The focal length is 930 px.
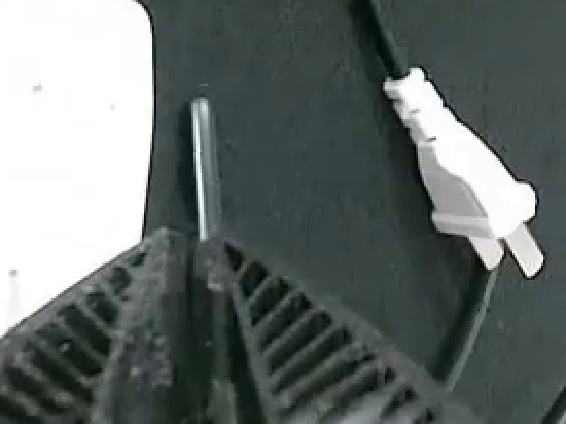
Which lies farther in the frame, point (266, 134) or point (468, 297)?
point (468, 297)

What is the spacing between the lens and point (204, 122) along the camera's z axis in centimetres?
15.1

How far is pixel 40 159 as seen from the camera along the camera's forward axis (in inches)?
4.40

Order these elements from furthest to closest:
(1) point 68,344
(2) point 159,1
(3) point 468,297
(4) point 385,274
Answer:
(3) point 468,297
(4) point 385,274
(2) point 159,1
(1) point 68,344

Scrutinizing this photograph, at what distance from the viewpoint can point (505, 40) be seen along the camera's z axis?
0.236 m

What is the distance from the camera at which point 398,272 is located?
0.654 feet

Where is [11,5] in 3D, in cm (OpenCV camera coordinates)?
(-3.2, -2.5, 10.9)

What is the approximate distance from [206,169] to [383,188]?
56mm

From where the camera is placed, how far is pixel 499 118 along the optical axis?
0.234 meters

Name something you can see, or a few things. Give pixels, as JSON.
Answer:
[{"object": "thin black cord", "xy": [198, 155]}]

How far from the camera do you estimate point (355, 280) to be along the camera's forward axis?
18.7 cm

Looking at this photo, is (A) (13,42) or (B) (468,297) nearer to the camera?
(A) (13,42)

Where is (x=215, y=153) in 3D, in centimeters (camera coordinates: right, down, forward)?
(-1.1, -1.0, 15.4)

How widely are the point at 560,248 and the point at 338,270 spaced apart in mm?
98

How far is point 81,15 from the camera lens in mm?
116

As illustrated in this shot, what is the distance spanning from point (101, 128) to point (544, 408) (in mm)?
168

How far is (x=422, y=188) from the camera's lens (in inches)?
8.14
